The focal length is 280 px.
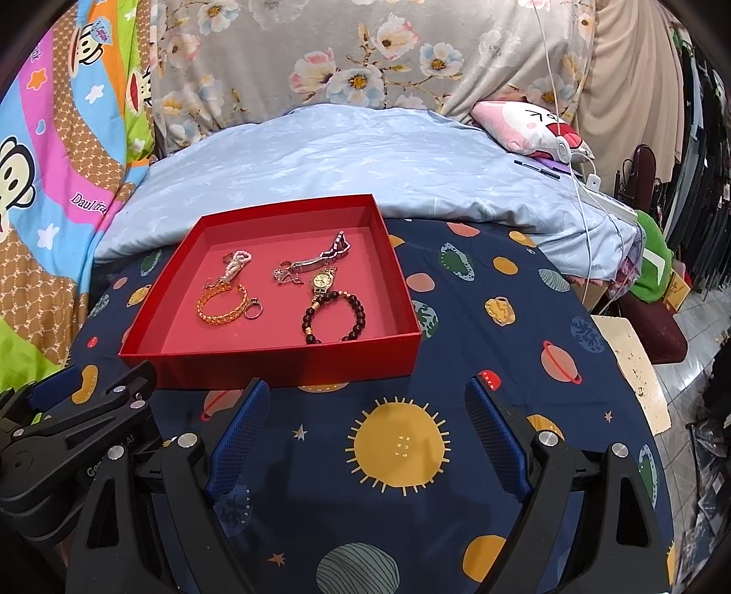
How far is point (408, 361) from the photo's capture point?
0.648 ft

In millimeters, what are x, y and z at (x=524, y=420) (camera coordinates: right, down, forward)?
(53, 38, 79)

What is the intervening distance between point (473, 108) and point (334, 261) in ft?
3.262

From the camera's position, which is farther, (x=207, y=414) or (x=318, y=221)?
(x=318, y=221)

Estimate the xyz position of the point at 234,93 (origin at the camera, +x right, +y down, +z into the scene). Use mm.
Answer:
(-502, -812, 755)

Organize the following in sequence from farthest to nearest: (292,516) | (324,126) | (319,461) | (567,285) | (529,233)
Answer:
(324,126) → (529,233) → (567,285) → (319,461) → (292,516)

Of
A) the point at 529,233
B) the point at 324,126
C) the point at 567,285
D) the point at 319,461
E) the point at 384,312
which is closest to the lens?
the point at 319,461

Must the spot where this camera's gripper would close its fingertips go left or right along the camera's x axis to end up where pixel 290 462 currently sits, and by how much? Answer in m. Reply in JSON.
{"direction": "left", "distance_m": 0.052}

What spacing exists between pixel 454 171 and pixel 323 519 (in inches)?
22.27

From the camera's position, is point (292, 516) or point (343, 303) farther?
point (343, 303)

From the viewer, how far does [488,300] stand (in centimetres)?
27.5

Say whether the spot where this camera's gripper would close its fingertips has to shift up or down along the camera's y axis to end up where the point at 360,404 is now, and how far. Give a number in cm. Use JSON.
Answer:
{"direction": "down", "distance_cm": 3.3}

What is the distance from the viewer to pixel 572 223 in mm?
395

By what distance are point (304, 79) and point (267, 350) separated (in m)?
1.067

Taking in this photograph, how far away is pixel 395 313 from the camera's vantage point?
0.831 ft

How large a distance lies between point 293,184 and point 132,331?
0.331m

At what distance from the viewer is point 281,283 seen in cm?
29.4

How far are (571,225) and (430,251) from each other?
308mm

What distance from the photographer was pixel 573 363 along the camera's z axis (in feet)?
0.701

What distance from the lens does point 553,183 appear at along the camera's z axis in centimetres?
54.0

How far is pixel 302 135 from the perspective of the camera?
2.394 feet

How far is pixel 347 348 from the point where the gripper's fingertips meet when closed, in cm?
5.2

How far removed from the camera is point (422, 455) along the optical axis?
0.551ft

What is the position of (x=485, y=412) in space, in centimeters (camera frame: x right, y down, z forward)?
(4.3, 3.8, 9.2)

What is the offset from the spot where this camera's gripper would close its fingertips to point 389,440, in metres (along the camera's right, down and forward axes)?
(0.014, 0.053, 0.047)

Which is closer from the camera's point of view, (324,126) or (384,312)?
(384,312)

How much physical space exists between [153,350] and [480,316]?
31.7cm
